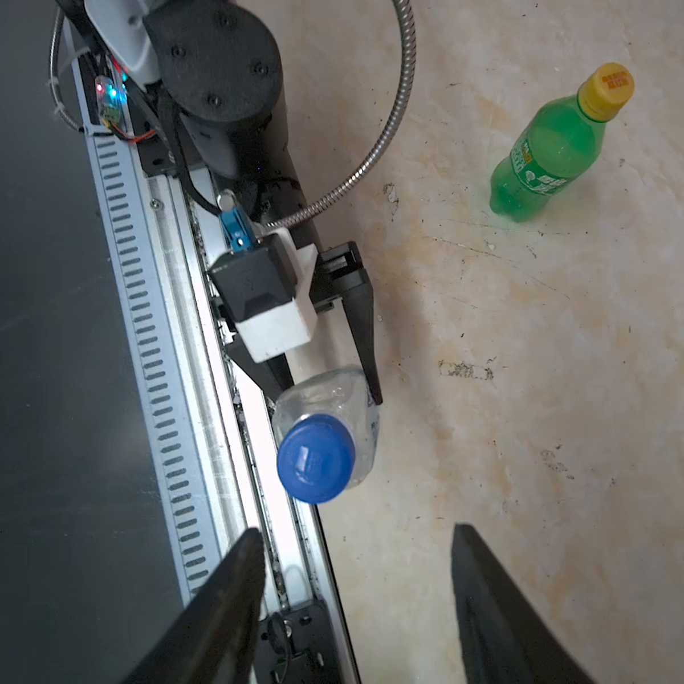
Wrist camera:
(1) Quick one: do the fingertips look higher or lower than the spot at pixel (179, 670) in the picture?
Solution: higher
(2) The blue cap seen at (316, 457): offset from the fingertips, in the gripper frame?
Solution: 19 mm left, 22 mm down, 56 mm forward
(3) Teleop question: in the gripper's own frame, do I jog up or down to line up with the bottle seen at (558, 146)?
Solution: up
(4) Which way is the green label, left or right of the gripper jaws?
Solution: right
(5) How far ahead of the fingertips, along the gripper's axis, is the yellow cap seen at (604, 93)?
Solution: 246 mm
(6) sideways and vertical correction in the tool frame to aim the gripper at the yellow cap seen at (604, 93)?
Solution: 167 mm right, 110 mm up
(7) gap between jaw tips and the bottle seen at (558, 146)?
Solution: 329 mm
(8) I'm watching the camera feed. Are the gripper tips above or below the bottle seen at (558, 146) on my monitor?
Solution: below
